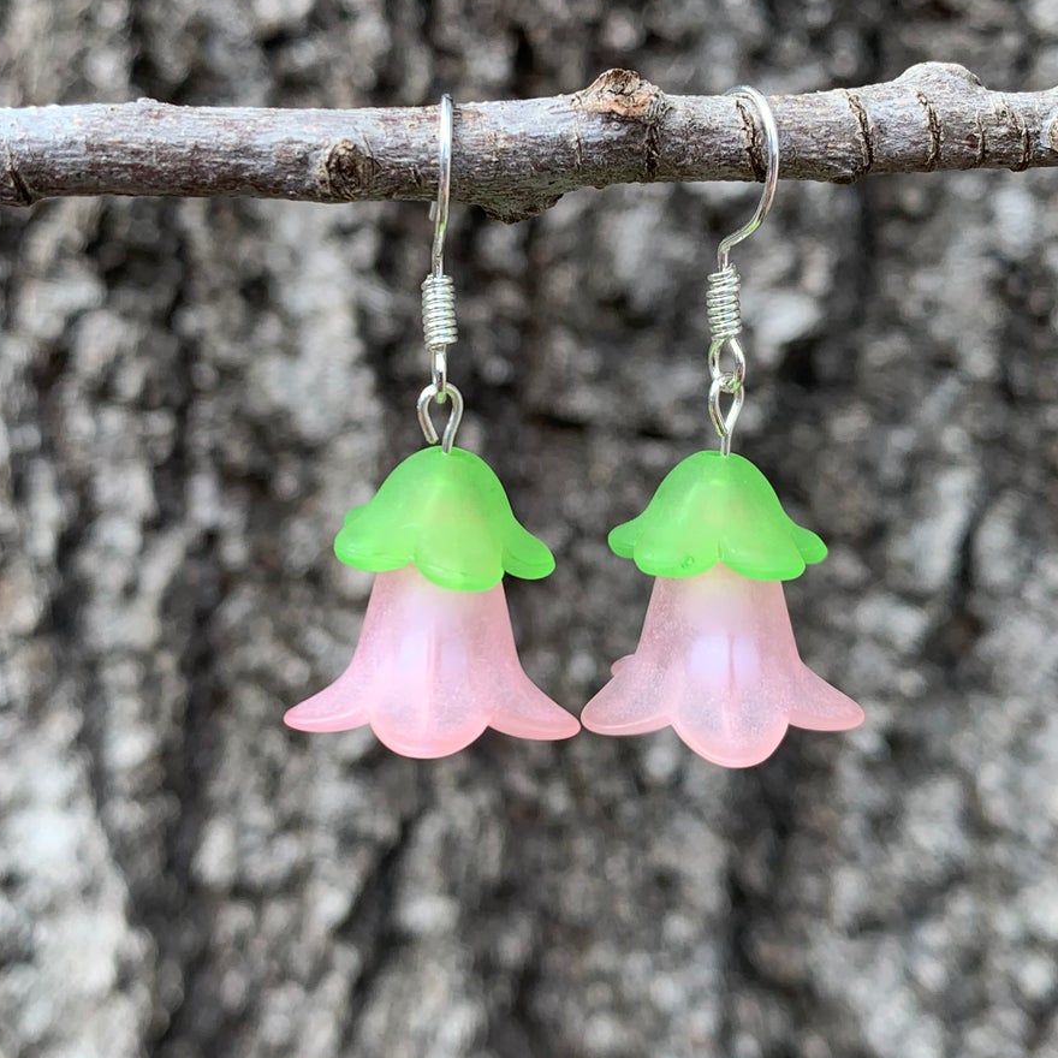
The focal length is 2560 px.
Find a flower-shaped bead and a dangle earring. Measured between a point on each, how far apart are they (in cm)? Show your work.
Flower-shaped bead: at (438, 616), depth ≈ 16.5 cm
Dangle earring: at (723, 571), depth ≈ 16.8 cm
Gap across the image ≈ 1.9 cm
Depth gap = 16.8 − 16.5 = 0.3 cm
Total distance = √(gap across the image² + depth gap²) = √(1.9² + 0.3²) = 1.9 cm
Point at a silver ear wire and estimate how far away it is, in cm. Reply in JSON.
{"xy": [731, 281], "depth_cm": 16.7}
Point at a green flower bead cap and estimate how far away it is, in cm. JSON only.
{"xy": [715, 523], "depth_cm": 16.5}
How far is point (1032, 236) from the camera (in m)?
0.20
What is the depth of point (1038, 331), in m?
0.20
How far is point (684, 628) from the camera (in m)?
0.17
